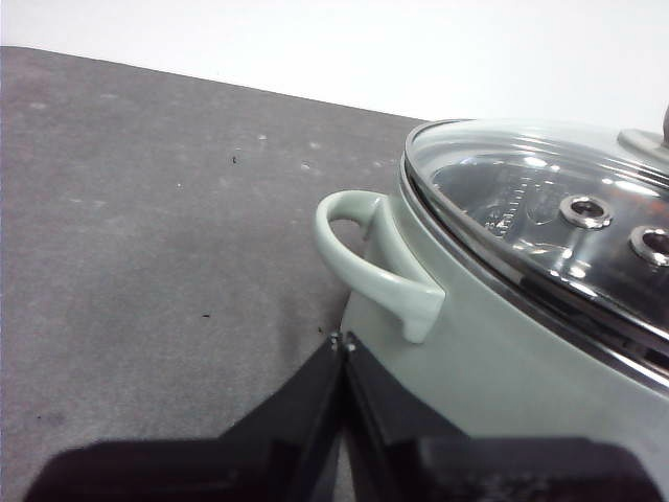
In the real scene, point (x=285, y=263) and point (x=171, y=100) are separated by 349 millimeters, point to point.
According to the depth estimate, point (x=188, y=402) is 248 millimeters from the camera.
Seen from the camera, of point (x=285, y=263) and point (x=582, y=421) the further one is point (x=285, y=263).
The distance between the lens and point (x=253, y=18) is 671 millimeters.
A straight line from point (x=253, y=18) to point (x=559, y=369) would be 667 millimeters long.
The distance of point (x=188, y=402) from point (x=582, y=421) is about 186 millimeters.
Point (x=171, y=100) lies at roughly 599 millimeters from the camera.
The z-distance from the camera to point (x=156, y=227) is 368 millimeters.
